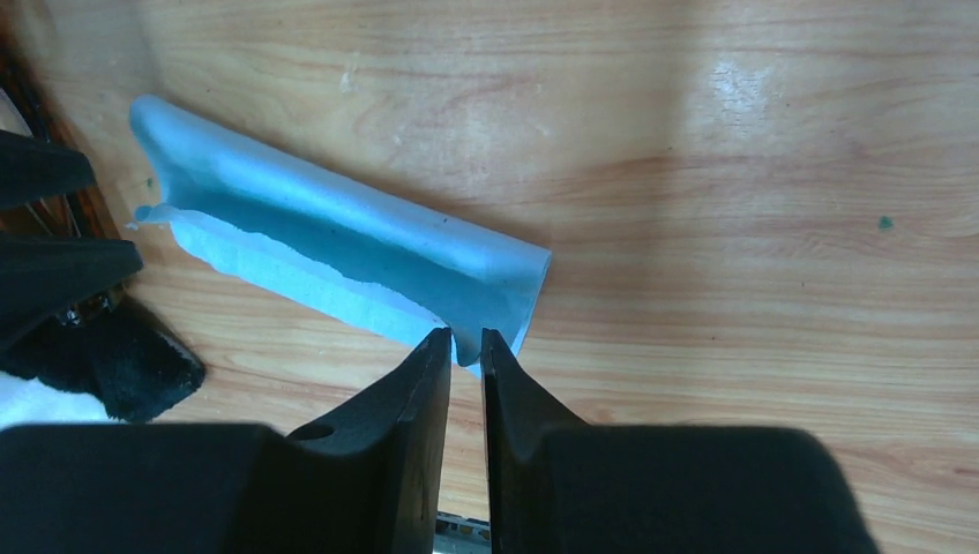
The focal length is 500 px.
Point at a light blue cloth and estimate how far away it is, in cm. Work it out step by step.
Location: (402, 270)
Edges: (157, 173), (530, 319)
Size in the image = sqrt((530 - 157)**2 + (319 - 173)**2) = 401 px
Actual size ~ 14.0 cm
Depth = focal length * actual size / size in the image = 500 * 14.0 / 401 = 17.5 cm
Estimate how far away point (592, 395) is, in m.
0.174
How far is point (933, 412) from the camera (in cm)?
14.2
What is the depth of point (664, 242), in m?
0.141
